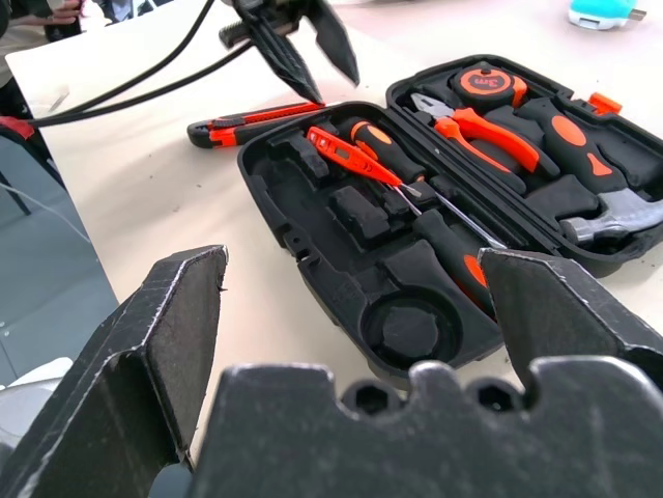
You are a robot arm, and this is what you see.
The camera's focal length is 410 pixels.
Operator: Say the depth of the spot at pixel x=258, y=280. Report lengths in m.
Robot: 0.286m
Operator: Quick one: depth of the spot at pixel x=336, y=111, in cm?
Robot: 36.4cm
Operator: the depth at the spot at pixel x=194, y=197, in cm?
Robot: 34.5cm
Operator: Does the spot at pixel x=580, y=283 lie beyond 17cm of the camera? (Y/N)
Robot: N
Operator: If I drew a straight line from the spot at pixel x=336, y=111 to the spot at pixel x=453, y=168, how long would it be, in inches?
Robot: 4.7in
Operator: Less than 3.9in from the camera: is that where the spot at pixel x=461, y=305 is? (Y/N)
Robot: N
